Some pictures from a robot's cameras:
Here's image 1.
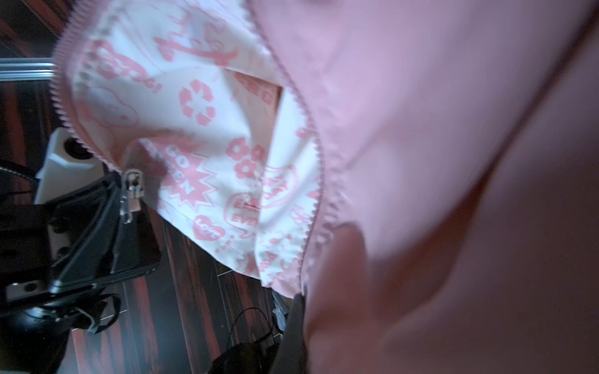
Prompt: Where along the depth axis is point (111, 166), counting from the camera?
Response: About 14.2 cm.

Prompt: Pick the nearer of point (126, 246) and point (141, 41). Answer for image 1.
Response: Point (141, 41).

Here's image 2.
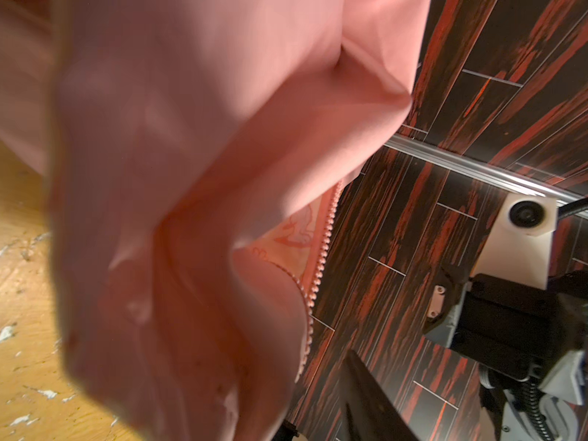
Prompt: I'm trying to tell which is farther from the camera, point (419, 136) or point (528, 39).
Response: Point (419, 136).

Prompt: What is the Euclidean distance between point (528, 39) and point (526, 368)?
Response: About 49.4 cm.

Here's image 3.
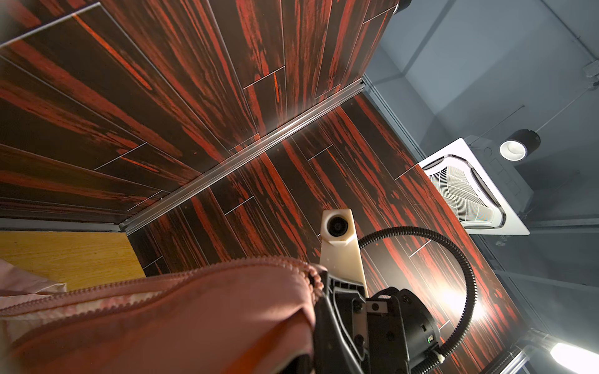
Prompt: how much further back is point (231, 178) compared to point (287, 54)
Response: About 27.0 cm.

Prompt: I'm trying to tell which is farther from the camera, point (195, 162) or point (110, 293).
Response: Point (195, 162).

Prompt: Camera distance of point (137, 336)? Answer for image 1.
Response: About 54.9 cm.

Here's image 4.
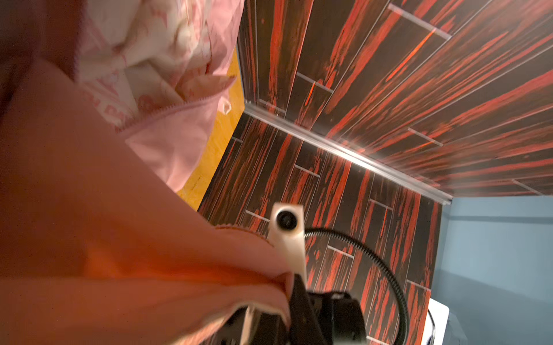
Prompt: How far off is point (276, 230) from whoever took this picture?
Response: About 20.3 cm.

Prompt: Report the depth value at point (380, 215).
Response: About 78.8 cm.

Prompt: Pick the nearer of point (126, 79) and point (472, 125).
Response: Point (126, 79).

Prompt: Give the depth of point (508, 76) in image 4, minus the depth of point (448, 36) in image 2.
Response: -16.6 cm.

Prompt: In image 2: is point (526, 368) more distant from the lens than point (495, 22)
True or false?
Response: False.

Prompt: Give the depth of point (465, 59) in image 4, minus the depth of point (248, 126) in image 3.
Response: -29.2 cm.

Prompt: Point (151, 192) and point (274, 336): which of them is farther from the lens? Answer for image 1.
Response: Point (274, 336).

